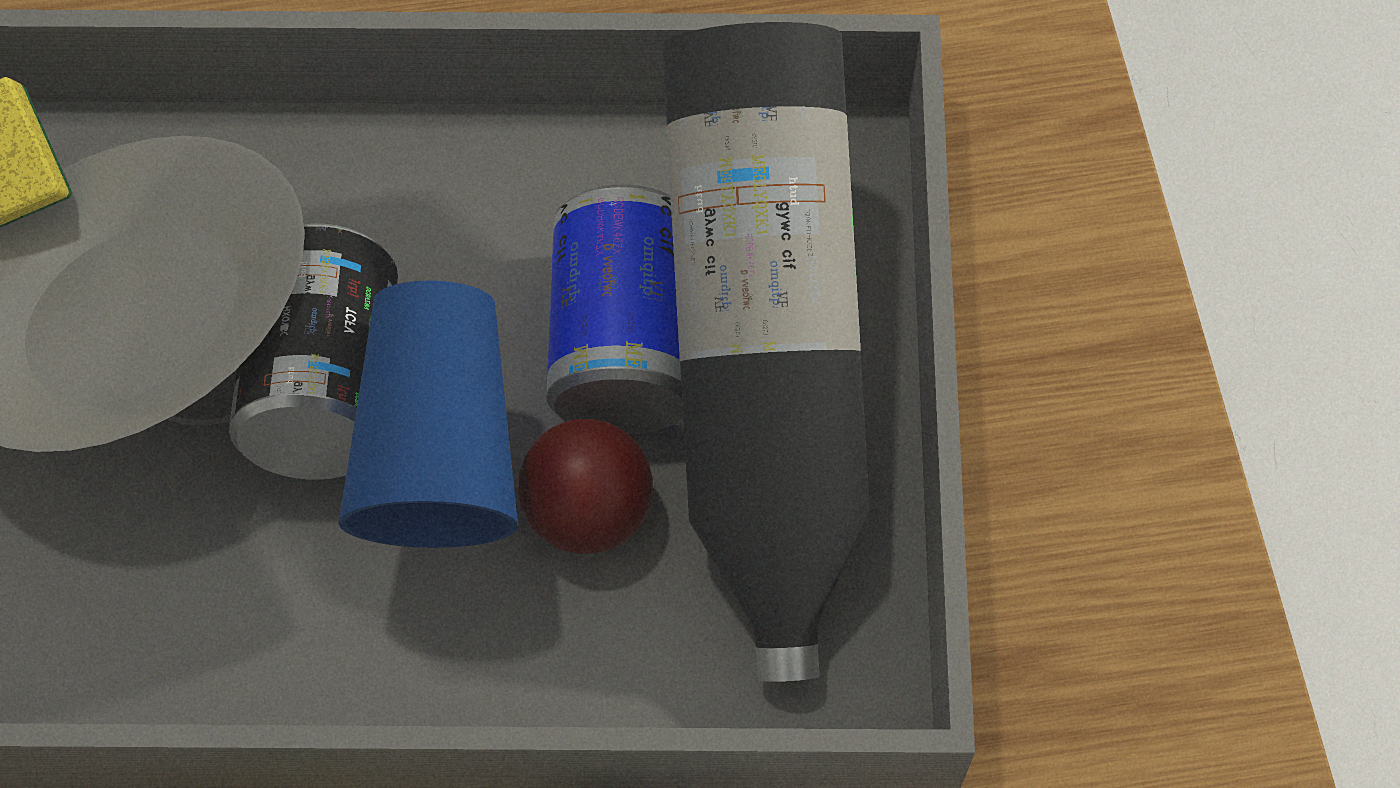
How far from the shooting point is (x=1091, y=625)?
109.0 centimetres

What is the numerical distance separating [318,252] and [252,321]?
0.050 meters

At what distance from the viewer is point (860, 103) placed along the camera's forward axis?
47.83 inches

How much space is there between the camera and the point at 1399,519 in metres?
1.886

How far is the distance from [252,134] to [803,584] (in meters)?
0.414

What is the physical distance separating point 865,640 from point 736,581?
8.1 cm

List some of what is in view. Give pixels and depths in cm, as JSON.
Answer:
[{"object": "bottle", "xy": [768, 321], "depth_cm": 102.3}, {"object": "can", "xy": [614, 310], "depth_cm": 107.9}]

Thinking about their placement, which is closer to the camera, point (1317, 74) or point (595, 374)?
point (595, 374)

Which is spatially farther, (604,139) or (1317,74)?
(1317,74)

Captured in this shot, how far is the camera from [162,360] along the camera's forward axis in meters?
1.074

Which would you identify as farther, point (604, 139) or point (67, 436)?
point (604, 139)

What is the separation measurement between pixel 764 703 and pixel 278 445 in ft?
0.879

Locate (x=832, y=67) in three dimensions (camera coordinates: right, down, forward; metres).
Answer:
(0.063, -0.156, 1.048)

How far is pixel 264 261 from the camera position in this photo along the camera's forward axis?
108.8 cm

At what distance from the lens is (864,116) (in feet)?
3.984

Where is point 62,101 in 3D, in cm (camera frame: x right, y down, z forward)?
(-35.5, -16.3, 121.9)

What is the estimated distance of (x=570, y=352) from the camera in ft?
3.540

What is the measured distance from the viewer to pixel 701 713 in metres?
1.068
